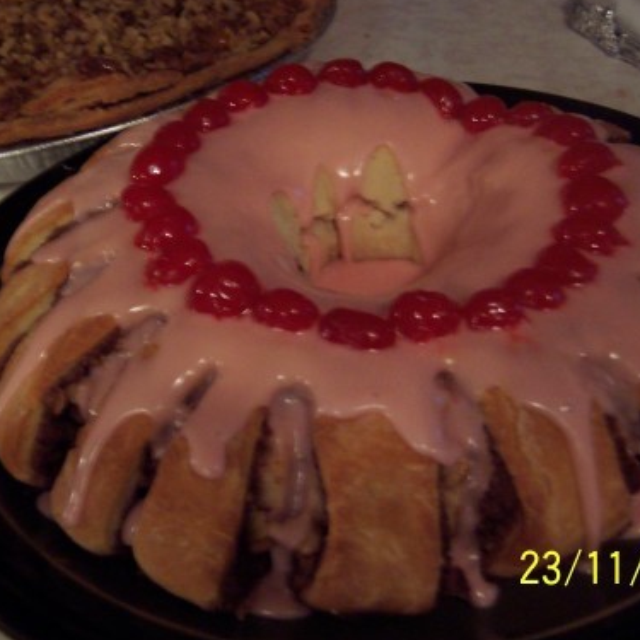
(1) open gripper how much for the baked dough segment at [376, 519], in centimetres? Format: JSON
Solution: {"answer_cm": 3.7}
(2) Measure the ring of cherries for me, longest side. Give it in centimetres. Format: JSON
Solution: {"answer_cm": 17.6}
(3) At what distance from the camera does the crumb topping appear, in centimetres? Format: JSON
Solution: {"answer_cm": 81.9}
(4) i need the depth for the glazed pastry
Give it in centimetres. Format: JSON
Solution: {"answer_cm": 51.8}
